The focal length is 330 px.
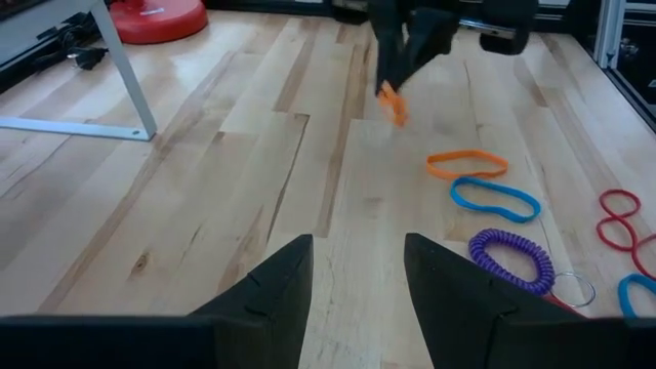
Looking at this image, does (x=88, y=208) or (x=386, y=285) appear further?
(x=88, y=208)

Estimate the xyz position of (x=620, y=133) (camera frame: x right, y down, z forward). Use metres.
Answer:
(0.306, -0.057, 0.346)

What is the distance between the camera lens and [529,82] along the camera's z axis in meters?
0.418

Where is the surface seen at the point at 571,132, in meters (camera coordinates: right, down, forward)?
(0.254, -0.058, 0.346)

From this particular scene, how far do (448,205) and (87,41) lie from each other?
53.9 centimetres

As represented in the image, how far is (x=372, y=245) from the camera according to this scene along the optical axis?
0.247m

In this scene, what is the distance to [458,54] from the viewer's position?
46.7 cm

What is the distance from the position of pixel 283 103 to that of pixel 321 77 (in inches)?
2.82

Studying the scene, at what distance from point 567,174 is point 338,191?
21.1 cm

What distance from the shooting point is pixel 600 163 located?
0.313m

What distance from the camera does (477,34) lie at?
515mm

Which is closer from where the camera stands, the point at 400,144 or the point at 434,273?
the point at 434,273

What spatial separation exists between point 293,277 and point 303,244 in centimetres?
2.2

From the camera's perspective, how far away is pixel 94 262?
0.769 feet

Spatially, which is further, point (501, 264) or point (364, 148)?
point (364, 148)

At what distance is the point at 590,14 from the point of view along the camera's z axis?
0.494 m

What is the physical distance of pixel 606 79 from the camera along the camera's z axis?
16.75 inches
